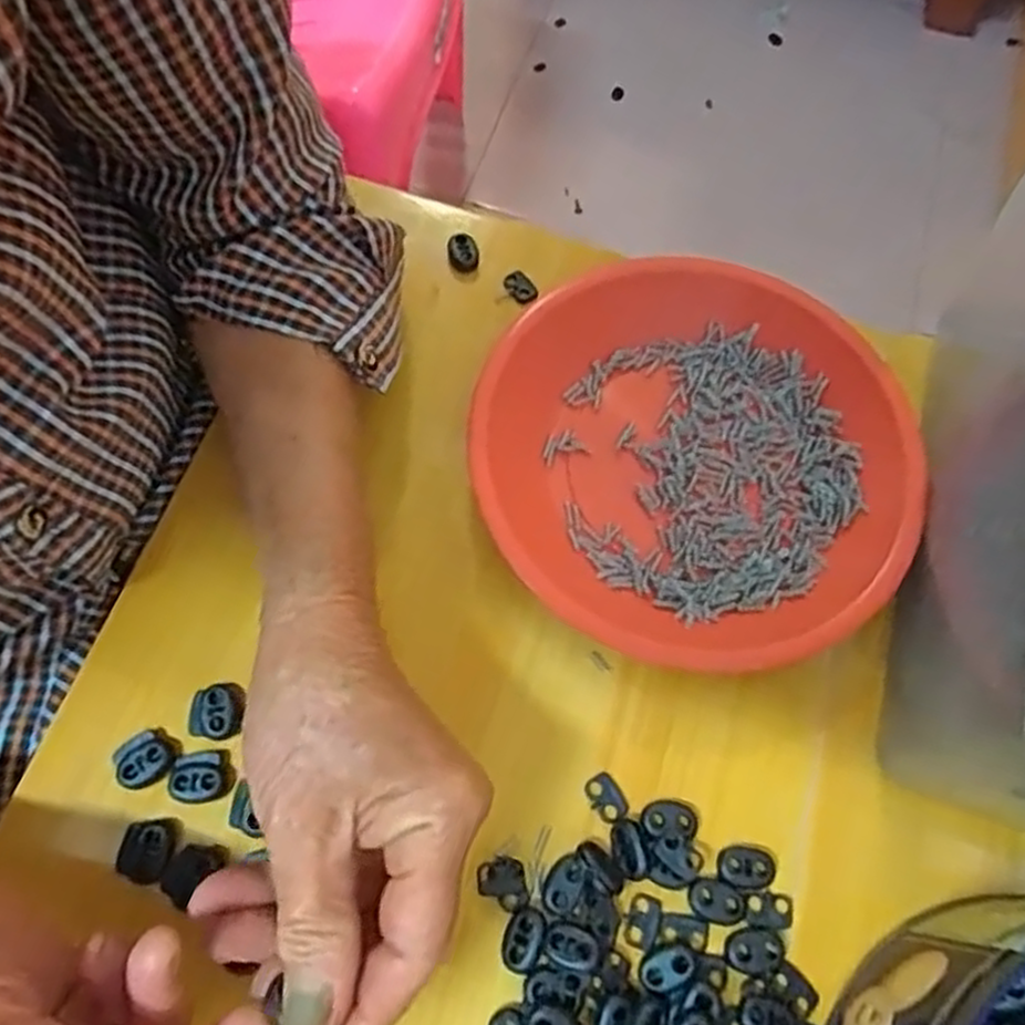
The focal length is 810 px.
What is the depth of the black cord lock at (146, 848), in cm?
30.2
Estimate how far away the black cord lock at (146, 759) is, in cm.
31.3
